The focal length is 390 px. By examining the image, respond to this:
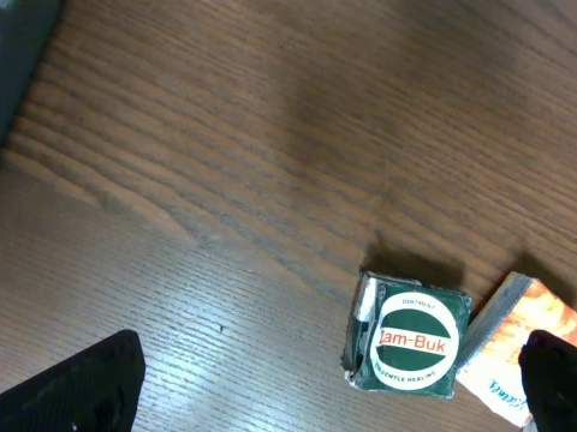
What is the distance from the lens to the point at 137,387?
9.9 centimetres

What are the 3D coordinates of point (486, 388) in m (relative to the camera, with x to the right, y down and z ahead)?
(0.113, 0.099, 0.212)

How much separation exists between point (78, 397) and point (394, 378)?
0.568ft

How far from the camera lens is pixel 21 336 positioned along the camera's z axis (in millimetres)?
243

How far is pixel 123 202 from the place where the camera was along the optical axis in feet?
0.782

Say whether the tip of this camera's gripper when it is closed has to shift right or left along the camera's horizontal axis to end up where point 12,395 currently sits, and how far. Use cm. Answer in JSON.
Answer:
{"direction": "left", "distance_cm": 5.4}

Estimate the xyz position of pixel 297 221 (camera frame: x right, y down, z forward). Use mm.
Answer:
(6, 3, 237)

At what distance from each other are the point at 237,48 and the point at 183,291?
147mm

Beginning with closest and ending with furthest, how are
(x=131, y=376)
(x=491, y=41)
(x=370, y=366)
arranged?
1. (x=131, y=376)
2. (x=370, y=366)
3. (x=491, y=41)

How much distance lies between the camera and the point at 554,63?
9.00 inches

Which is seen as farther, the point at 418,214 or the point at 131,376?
the point at 418,214

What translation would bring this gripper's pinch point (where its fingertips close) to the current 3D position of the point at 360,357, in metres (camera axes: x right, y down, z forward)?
(0.032, 0.046, 0.122)

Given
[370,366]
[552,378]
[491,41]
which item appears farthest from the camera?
[491,41]

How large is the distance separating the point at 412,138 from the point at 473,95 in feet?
0.154

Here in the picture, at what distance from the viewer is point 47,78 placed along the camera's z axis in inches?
9.30

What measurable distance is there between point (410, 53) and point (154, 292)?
21.1 centimetres

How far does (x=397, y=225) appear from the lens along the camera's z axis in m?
0.235

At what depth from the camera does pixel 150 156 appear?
0.237 metres

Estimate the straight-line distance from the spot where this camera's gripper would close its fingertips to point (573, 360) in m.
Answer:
0.053

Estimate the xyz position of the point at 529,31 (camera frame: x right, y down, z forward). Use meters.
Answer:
(0.150, -0.116, 0.228)

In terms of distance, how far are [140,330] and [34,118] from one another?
0.137 meters

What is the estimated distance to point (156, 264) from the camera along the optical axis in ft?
0.786

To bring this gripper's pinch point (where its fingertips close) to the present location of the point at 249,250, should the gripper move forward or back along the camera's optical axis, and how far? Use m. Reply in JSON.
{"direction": "forward", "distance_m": 0.143}

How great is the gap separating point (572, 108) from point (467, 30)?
0.277ft

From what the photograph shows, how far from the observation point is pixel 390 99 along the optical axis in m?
0.232

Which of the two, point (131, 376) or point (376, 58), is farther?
point (376, 58)
